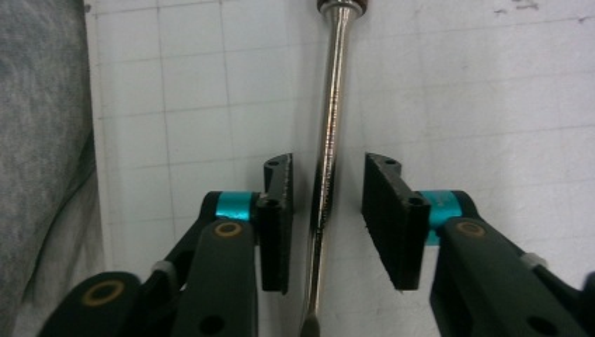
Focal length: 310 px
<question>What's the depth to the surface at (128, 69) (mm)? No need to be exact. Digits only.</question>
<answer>111</answer>
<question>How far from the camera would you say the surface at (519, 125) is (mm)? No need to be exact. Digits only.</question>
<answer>107</answer>
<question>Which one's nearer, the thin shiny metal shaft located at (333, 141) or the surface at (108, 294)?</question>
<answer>surface at (108, 294)</answer>
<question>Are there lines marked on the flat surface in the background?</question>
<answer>Yes, the surface has a grid of thin lines on it.</answer>
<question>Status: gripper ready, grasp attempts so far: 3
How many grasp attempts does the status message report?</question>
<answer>The status message reports 3 grasp attempts.</answer>
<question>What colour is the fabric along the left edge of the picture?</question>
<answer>The fabric is grey.</answer>
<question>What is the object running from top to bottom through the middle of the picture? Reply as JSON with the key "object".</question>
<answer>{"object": "metal rod"}</answer>
